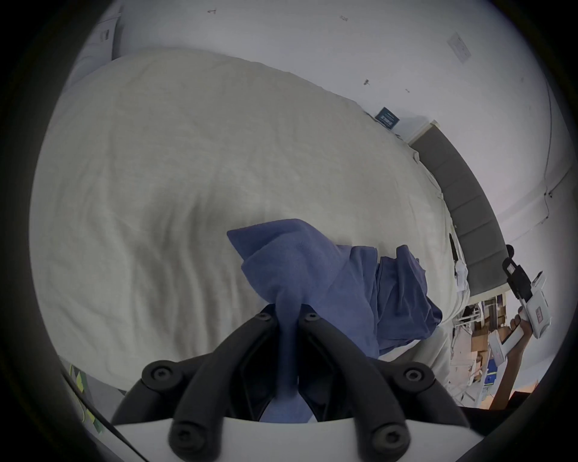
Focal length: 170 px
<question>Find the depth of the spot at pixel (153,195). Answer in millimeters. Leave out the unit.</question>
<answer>165</answer>
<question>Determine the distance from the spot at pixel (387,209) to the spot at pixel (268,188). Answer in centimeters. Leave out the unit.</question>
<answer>31.3</answer>
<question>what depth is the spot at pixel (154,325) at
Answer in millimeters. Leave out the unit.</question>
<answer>119</answer>
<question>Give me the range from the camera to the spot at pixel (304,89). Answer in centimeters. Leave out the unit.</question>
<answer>54.9</answer>
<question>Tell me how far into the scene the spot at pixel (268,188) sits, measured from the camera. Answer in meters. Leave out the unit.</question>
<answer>0.245</answer>
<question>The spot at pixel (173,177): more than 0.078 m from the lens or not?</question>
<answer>yes</answer>
